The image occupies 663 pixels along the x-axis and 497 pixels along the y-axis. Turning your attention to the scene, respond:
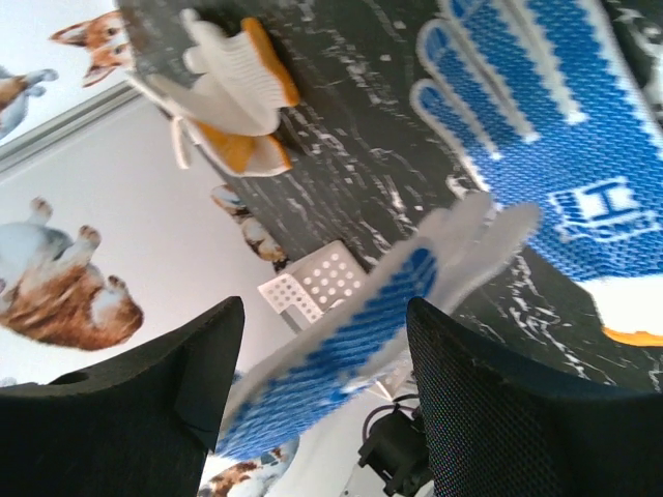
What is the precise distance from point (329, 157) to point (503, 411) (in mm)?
358

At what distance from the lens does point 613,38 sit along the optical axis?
16.0 cm

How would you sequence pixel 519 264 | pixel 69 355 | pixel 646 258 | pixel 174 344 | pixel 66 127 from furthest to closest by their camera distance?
pixel 66 127 → pixel 69 355 → pixel 519 264 → pixel 646 258 → pixel 174 344

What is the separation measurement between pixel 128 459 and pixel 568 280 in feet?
0.899

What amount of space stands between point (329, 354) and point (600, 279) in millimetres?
181

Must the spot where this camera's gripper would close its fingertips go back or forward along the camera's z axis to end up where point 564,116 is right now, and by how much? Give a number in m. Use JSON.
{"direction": "forward", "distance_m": 0.042}

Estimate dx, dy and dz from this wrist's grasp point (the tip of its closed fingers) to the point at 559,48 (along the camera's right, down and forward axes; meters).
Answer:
(0.101, -0.108, 0.025)

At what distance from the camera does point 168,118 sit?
2.718 feet

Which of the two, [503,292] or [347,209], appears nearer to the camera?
[503,292]

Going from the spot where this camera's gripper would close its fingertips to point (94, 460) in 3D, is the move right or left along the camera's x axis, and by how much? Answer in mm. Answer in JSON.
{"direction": "left", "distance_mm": 32}

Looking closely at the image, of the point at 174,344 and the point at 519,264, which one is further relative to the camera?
the point at 519,264

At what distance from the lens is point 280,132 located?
0.451m

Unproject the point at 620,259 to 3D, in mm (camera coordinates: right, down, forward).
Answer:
(151, 3, 210)

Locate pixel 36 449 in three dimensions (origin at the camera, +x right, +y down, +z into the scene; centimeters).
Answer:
(-3.6, 2.4, 4.9)

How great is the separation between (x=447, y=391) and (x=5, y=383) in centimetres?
84.4

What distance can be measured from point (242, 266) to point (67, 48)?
472 mm

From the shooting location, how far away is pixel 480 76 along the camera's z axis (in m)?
0.211

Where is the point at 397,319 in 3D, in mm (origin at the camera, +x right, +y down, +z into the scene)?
(23, 24, 144)

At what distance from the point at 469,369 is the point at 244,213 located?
80.6 cm

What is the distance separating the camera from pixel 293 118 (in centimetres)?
40.8

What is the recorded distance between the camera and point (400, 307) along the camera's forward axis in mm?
142

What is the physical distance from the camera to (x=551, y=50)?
0.177 meters

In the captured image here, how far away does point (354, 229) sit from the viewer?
471 millimetres

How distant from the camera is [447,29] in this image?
211 mm

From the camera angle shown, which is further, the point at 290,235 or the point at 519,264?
the point at 290,235

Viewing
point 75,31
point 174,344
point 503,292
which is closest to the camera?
point 174,344

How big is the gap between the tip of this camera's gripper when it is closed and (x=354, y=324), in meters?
0.018
